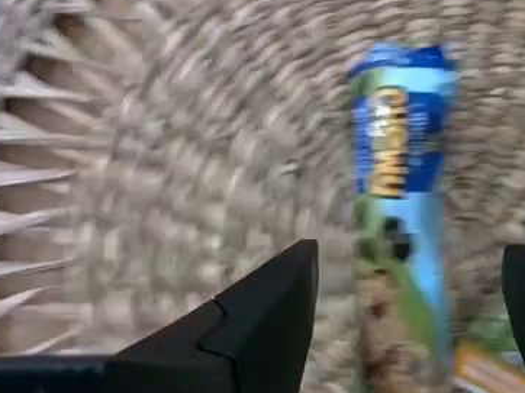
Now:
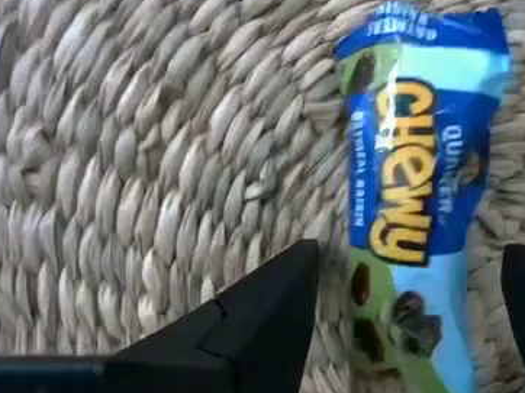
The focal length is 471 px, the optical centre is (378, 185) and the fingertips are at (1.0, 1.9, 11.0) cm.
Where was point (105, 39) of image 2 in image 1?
[205, 70]
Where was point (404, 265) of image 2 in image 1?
[391, 199]
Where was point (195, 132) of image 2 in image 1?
[255, 129]
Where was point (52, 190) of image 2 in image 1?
[165, 160]
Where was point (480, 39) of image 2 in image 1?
[436, 62]
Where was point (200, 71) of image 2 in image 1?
[261, 91]
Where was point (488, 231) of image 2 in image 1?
[452, 206]
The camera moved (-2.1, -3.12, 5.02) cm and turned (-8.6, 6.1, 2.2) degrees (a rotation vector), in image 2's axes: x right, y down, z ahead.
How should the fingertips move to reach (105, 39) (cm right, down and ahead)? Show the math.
Match in image 1: (205, 70)
Lens distortion: small
Corrected for the turn = (205, 70) rotated by (8.6, -6.1, -2.2) degrees = (129, -8)
Disparity in y = -8 - 39 = -47 px
Pixels from centre = -8 - 185 = -193 px
Depth = (focal length * move down - pixels from centre * move ahead) / disparity = (471 * (-3.12) - (-193) * 5.02) / (-47) = (-1469.52 - (-968.86)) / (-47) = -500.66 / (-47) = 10.7 cm
Right of the camera = (x - centre x) * depth / focal length = (105 - 378) * 10.7 / 471 = -6.2 cm
Down from the camera = (y - centre y) * depth / focal length = (39 - 185) * 10.7 / 471 = -3.3 cm
From the fingertips = (right, down, depth) - fingertips = (-6.2, -3.3, 10.7) - (1.0, 1.9, 11.0) = (-7.2, -5.2, -0.3) cm
Is that point where the fingertips would close? no
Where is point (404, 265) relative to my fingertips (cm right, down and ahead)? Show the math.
Match in image 1: (391, 199)
Lens distortion: small
Corrected for the turn = (391, 199) rotated by (8.6, -6.1, -2.2) degrees = (340, 128)
Disparity in y = 128 - 265 = -137 px
Pixels from centre = 128 - 185 = -57 px
Depth = (focal length * move down - pixels from centre * move ahead) / disparity = (471 * (-3.12) - (-57) * 5.02) / (-137) = (-1469.52 - (-286.14)) / (-137) = -1183.38 / (-137) = 8.6 cm
Right of the camera = (x - centre x) * depth / focal length = (404 - 378) * 8.6 / 471 = 0.5 cm
Down from the camera = (y - centre y) * depth / focal length = (265 - 185) * 8.6 / 471 = 1.5 cm
From the fingertips = (right, down, depth) - fingertips = (0.5, 1.5, 8.6) - (1.0, 1.9, 11.0) = (-0.5, -0.4, -2.4) cm
Is that point where the fingertips would close? maybe
